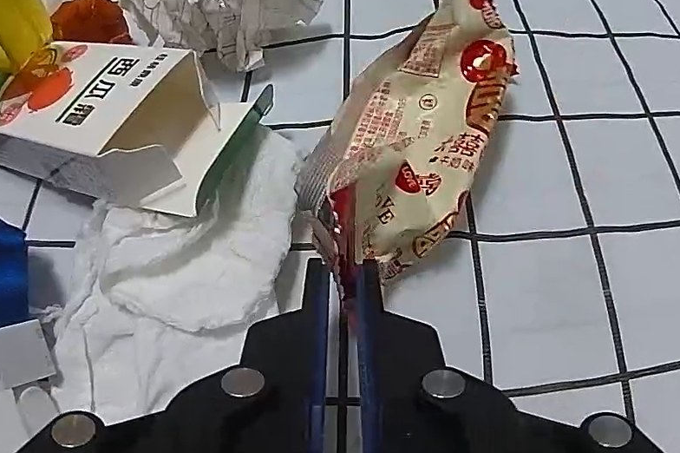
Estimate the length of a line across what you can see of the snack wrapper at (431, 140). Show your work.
Actual span ≈ 4.2 cm
Opposite edges: (350, 91), (476, 168)
Span in pixels = sqrt((476 - 350)^2 + (168 - 91)^2) = 148 px
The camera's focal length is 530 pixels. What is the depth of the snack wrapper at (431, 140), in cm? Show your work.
Depth = focal length * actual span / span in pixels = 530 * 4.2 / 148 = 15.0 cm
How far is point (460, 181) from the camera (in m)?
0.143
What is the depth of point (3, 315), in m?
0.124
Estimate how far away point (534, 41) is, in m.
0.206
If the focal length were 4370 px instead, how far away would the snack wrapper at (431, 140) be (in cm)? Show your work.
Depth = focal length * actual span / span in pixels = 4370 * 4.2 / 148 = 124.0 cm
